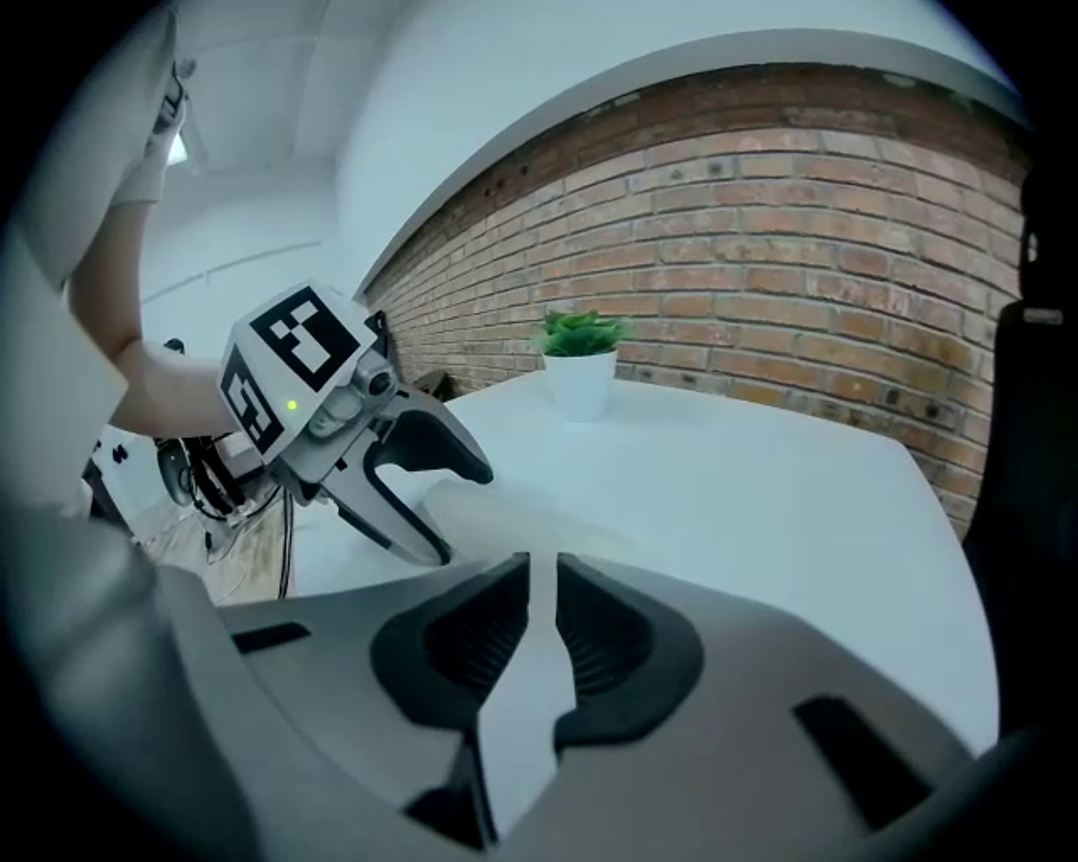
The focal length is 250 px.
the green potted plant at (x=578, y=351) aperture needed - 9.2 centimeters.
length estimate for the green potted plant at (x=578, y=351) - 14.2 centimeters.
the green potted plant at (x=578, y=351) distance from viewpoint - 32.8 centimeters.
